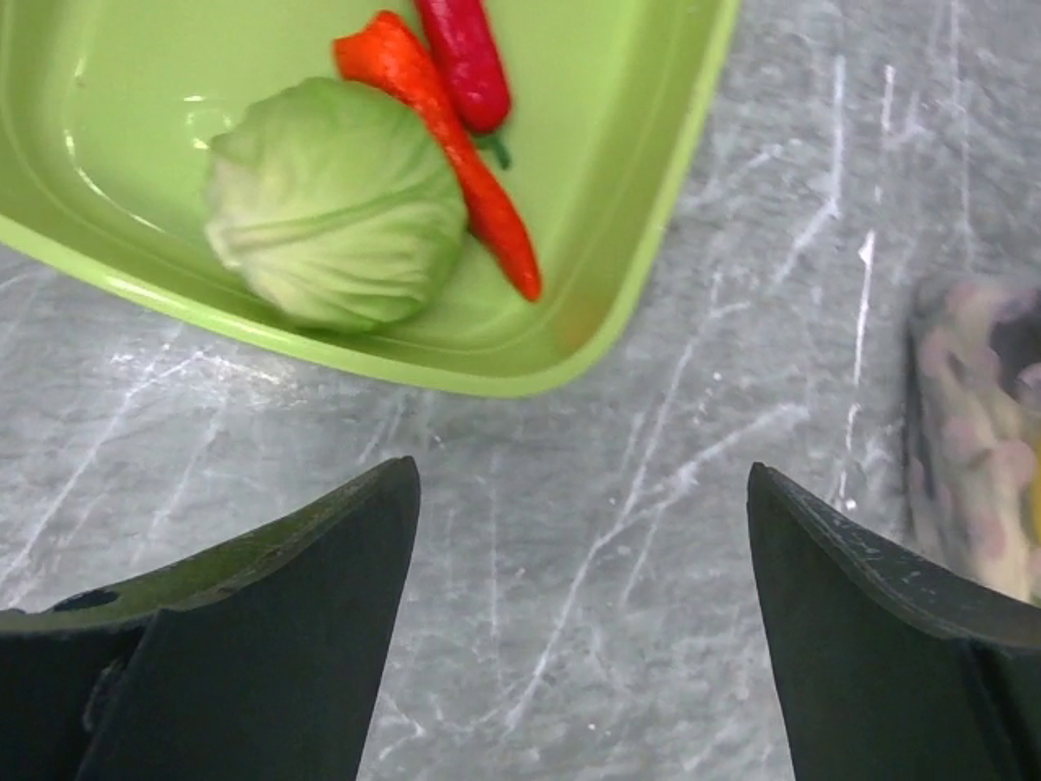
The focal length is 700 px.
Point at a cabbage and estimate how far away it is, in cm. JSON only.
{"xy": [334, 202], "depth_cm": 25.3}
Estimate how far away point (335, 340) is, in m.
0.291
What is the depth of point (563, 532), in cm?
37.9
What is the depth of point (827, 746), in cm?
9.6
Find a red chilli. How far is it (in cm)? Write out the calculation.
Pixel: (466, 56)
Opposite edges: (446, 89), (503, 70)
Apparent size = sqrt((503 - 446)^2 + (89 - 70)^2) = 60 px
Physical size ≈ 2.8 cm
Depth = focal length * physical size / apparent size = 700 * 2.8 / 60 = 32.7 cm
